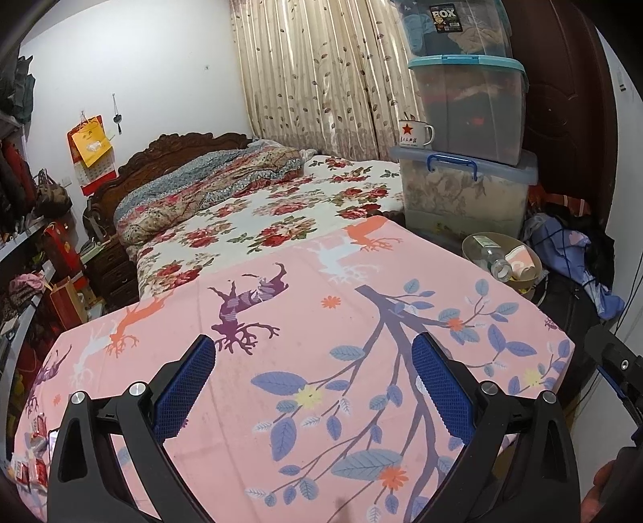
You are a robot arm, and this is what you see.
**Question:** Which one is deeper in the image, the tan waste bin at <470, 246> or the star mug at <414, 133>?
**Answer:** The star mug is more distant.

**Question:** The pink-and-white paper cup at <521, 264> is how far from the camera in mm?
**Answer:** 430 millimetres, roughly.

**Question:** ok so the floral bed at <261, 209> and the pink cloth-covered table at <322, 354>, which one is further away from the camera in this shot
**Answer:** The floral bed.

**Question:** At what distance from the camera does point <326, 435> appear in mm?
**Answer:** It's 223 millimetres away.

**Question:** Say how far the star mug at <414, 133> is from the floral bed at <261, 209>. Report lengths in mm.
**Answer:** About 783 millimetres, straight-line.

